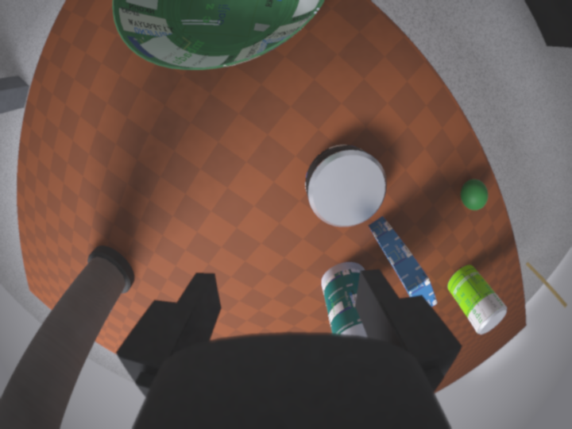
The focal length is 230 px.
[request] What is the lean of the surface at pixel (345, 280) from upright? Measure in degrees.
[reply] 0 deg
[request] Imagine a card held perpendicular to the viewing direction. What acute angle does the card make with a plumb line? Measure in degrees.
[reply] 62 deg
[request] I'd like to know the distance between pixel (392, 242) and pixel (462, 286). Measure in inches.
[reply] 8.9 in
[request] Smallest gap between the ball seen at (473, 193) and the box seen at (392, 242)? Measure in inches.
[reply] 4.4 in
